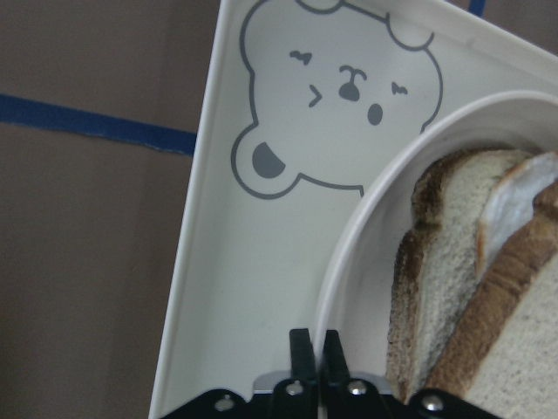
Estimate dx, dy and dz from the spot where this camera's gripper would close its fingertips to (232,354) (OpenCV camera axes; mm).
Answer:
(-36, 12, 37)

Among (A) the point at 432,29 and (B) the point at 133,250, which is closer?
(B) the point at 133,250

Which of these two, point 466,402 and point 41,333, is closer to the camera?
point 466,402

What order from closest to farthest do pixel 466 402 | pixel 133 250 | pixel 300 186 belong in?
pixel 466 402 < pixel 133 250 < pixel 300 186

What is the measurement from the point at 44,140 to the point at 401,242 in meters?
0.161

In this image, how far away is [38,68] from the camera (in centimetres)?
15.1

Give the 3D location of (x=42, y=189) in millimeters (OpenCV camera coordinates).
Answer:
(-93, -8, 157)

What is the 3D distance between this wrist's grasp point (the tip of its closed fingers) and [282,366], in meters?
0.055

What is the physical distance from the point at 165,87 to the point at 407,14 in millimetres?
129

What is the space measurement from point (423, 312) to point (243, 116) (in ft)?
0.387

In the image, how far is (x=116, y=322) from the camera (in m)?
0.175

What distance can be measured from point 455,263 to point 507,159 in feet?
0.165

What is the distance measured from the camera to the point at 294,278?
8.05 inches

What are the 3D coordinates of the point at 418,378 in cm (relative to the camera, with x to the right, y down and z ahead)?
(6.0, 7.3, 17.6)

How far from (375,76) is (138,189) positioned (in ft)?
0.422

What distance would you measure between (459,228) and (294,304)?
87mm

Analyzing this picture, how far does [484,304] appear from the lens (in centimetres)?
17.4

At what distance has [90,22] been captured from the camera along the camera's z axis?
6.11 inches

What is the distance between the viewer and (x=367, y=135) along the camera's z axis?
209 mm

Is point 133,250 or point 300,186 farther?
point 300,186

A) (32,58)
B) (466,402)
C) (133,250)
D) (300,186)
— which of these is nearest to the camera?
(466,402)

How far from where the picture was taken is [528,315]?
0.568 ft

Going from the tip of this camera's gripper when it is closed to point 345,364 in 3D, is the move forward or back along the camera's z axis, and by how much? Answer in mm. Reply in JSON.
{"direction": "back", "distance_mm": 30}

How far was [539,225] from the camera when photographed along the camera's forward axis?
6.66 inches

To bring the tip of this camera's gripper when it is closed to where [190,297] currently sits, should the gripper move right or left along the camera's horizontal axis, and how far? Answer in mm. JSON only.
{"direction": "left", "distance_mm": 54}

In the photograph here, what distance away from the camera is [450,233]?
177 mm

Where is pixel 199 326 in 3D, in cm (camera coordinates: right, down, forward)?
(-3.8, 5.4, 18.8)
